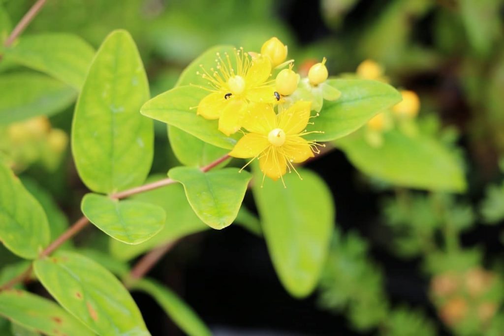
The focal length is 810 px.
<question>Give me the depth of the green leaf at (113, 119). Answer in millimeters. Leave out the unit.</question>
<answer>256</answer>
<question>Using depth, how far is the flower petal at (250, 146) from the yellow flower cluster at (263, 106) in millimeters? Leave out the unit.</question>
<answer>12</answer>
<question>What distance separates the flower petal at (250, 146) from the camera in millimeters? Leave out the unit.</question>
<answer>235</answer>
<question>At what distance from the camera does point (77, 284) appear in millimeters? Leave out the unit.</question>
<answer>246</answer>
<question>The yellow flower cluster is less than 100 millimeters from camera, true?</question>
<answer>no</answer>
